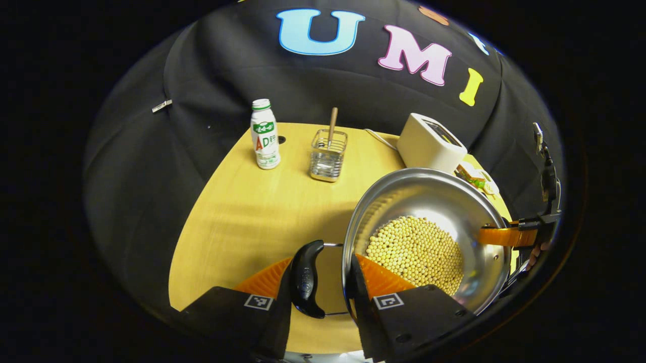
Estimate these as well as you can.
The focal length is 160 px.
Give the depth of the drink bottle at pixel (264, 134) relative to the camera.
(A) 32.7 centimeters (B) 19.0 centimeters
A
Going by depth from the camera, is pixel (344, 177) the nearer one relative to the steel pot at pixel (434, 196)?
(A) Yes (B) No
B
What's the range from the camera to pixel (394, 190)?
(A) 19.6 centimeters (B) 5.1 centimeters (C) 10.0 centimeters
A
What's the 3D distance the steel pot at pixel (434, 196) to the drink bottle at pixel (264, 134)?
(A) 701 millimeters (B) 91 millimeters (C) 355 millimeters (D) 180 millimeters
C
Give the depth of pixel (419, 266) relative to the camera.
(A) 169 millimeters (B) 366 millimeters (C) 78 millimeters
A
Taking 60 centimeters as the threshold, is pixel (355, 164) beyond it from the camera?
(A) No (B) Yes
A
